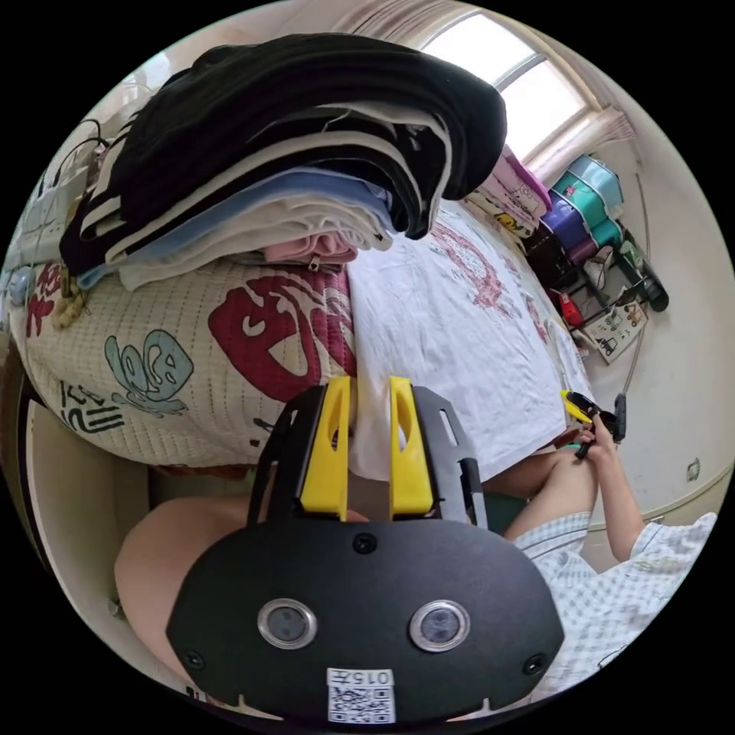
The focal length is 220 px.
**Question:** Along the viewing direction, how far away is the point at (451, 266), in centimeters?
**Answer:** About 57.9 cm

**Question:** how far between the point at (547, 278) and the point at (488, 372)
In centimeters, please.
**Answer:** About 369.7 cm

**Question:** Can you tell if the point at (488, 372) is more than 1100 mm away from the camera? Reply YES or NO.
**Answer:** NO

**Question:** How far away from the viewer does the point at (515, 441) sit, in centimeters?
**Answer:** About 41.9 cm

